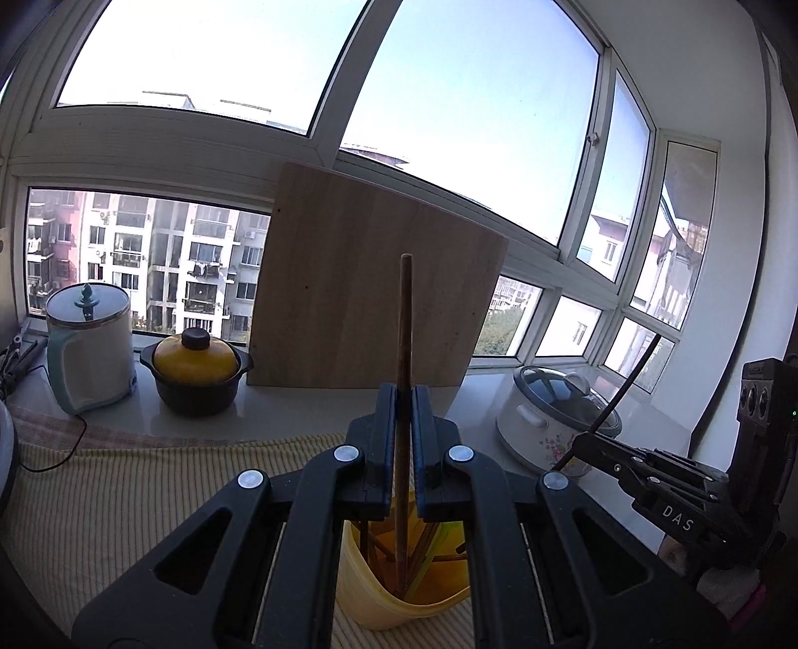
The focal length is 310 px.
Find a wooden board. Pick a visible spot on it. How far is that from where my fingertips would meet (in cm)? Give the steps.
Where the fingertips would meet: at (399, 396), depth ≈ 13.1 cm
Wooden board: at (325, 318), depth ≈ 56.6 cm
Ahead = object depth - fingertip depth = 56.6 - 13.1 = 43.5 cm
Right of the fingertips ≈ -14.0 cm
Down from the fingertips ≈ -2.9 cm
Straight-line distance = √(ahead² + right² + down²) = √(43.5² + (-14.0)² + (-2.9)²) = 45.8 cm
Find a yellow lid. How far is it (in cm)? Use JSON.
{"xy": [189, 357], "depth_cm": 38.1}
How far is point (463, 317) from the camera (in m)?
0.741
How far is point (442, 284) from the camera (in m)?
0.675
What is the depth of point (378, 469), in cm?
7.4
